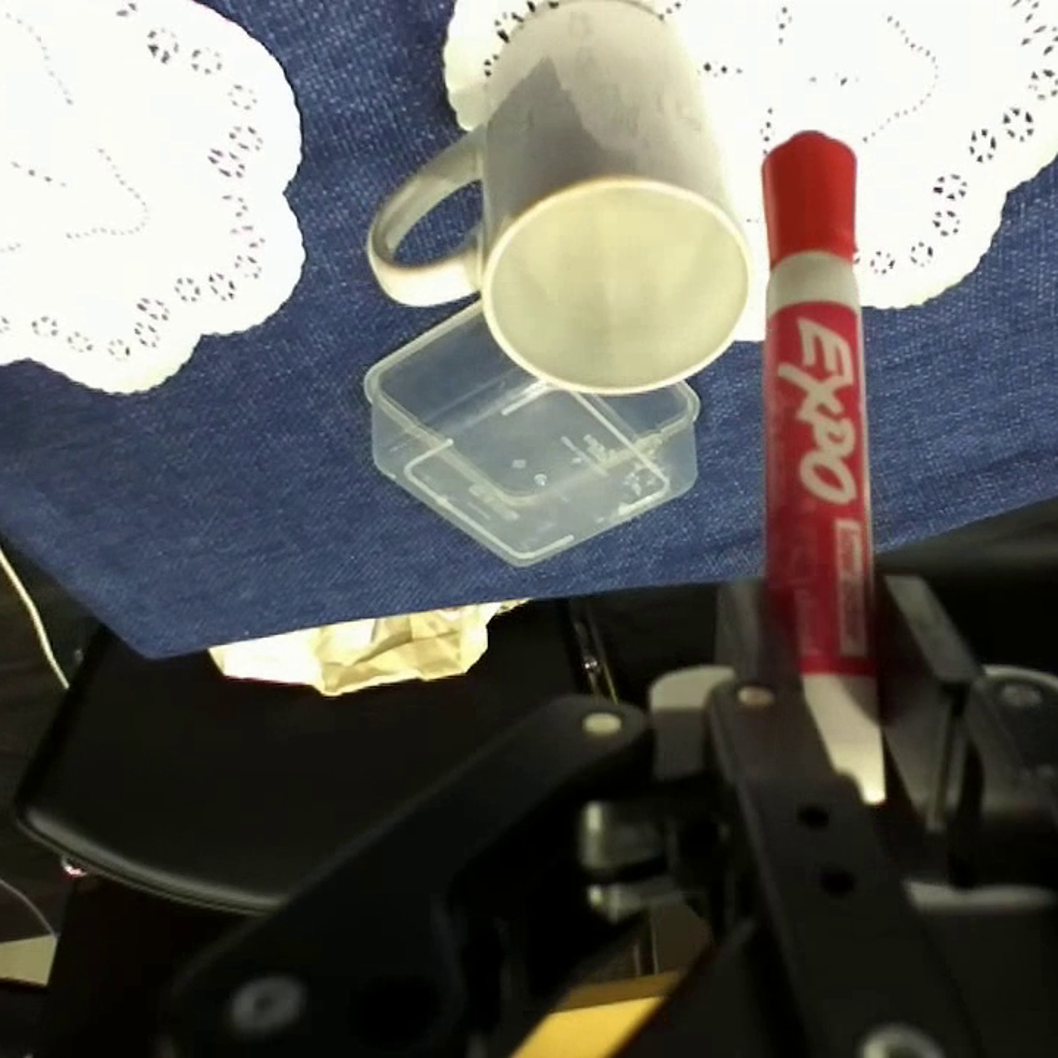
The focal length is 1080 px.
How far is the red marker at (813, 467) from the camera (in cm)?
18.0
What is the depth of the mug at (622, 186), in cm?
35.4
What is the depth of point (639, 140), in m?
0.319
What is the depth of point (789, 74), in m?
0.409
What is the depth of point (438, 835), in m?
0.101
